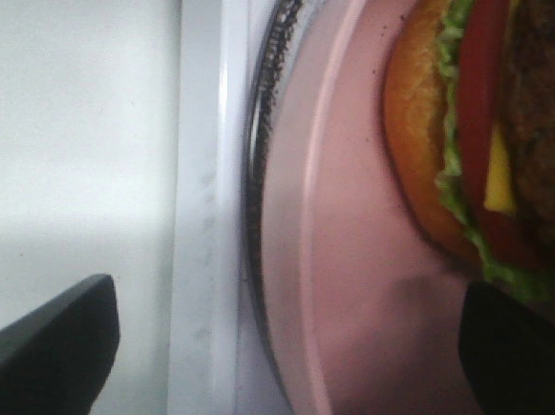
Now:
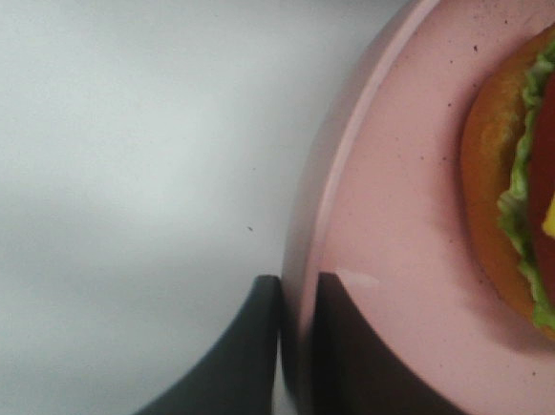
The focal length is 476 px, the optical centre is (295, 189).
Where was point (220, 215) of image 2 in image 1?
out of view
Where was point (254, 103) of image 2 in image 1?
out of view
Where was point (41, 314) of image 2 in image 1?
out of view
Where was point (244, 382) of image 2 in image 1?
on the gripper
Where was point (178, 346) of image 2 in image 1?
out of view
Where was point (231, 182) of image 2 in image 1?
out of view
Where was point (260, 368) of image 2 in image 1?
on the gripper
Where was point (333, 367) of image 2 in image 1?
on the gripper
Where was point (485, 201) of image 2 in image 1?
moved
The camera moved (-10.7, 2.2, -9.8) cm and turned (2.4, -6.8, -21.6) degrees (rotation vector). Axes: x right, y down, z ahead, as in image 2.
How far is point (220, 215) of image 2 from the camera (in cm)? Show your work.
Same point in image 1: out of view, so can't triangulate
Depth by eye ≈ 21.2 cm
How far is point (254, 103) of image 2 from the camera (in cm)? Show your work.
Same point in image 1: out of view, so can't triangulate
Depth by eye ≈ 21.5 cm
